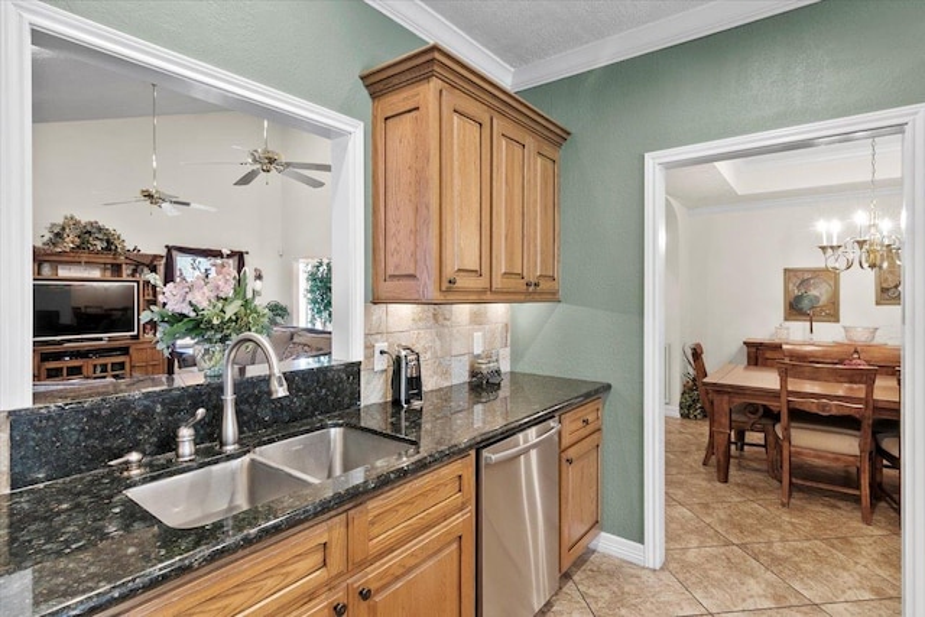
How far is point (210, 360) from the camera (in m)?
1.718
